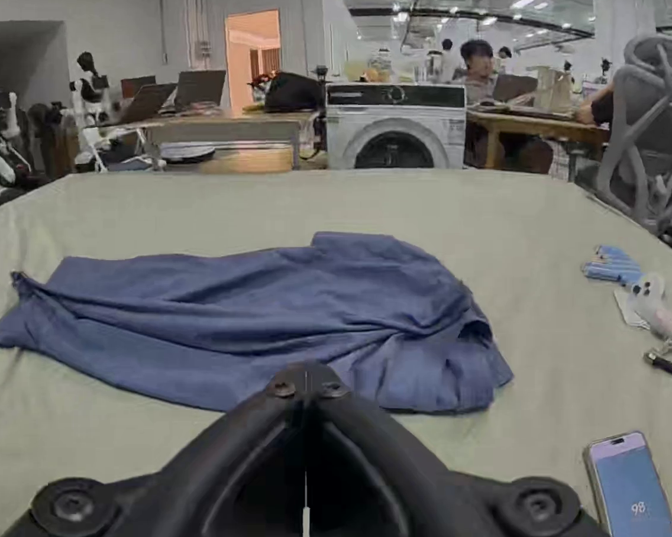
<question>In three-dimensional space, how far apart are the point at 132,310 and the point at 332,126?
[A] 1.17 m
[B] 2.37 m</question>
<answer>A</answer>
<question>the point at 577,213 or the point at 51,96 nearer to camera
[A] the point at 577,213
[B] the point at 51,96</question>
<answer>A</answer>
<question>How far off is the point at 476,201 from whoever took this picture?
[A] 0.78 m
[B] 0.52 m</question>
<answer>A</answer>
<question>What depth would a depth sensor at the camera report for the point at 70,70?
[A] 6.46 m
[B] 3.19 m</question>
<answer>B</answer>
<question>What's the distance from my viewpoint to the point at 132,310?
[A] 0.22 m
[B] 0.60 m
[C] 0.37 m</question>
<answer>C</answer>
